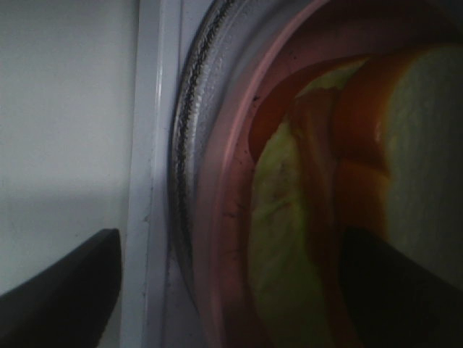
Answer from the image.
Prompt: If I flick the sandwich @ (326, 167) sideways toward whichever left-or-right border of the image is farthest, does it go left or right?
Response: Left

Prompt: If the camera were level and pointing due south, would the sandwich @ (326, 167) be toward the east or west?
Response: West

